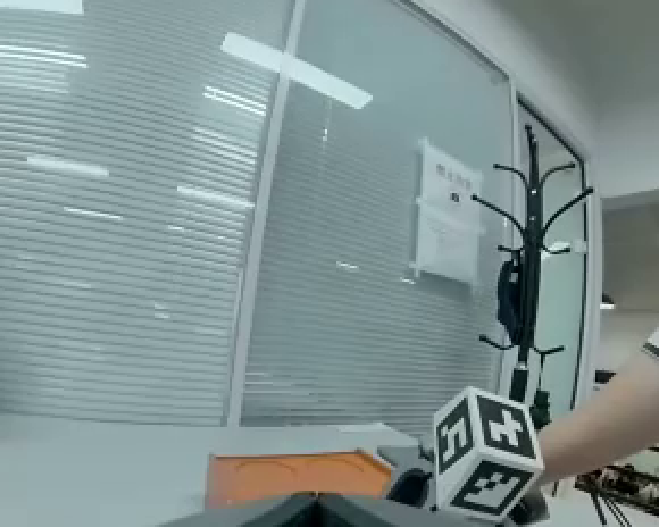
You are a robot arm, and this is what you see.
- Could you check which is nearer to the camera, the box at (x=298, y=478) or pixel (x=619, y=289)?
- Going with the box at (x=298, y=478).
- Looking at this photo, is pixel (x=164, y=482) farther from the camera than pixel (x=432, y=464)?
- Yes
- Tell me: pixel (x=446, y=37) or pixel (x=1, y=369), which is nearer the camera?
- Pixel (x=1, y=369) sits closer.
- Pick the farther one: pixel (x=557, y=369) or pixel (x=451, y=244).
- Pixel (x=557, y=369).
